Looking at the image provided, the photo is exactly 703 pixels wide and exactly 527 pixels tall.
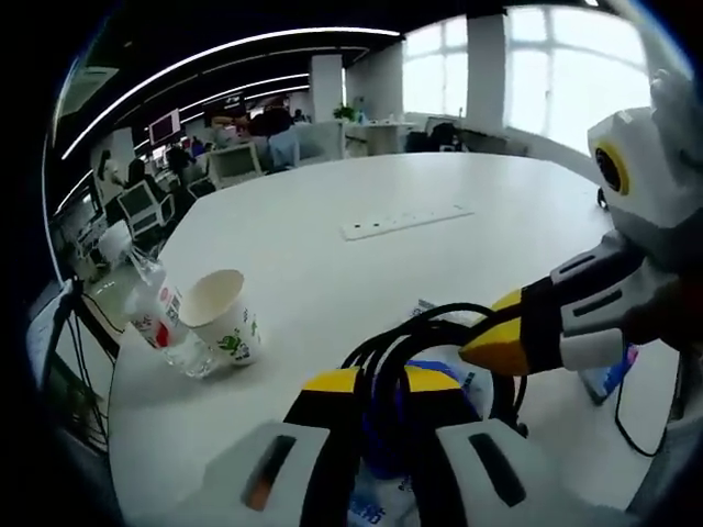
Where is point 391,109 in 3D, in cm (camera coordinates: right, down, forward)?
(35.7, -332.7, 394.4)

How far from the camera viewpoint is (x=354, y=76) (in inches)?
180.64

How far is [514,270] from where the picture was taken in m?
0.308

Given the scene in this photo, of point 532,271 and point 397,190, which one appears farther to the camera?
point 397,190

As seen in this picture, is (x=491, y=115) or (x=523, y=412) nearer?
(x=523, y=412)

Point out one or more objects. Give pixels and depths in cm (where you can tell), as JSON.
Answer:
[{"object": "flat white strip", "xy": [405, 221], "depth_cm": 42.6}, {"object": "plastic bottle", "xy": [159, 325]}]

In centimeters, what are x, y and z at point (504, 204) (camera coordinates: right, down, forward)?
(32.6, -16.6, 50.0)

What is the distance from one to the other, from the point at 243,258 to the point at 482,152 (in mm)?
2569

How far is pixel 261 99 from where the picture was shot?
4011 millimetres

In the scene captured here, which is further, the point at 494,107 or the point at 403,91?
the point at 403,91

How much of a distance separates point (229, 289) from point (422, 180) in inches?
22.73

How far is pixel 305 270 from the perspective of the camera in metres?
0.322

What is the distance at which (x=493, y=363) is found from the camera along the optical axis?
0.109 meters

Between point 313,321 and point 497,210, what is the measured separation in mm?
458

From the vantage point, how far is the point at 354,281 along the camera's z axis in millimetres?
302

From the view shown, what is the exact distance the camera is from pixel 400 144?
9.053 ft

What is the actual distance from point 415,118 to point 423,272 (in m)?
4.216

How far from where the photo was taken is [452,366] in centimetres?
19.3
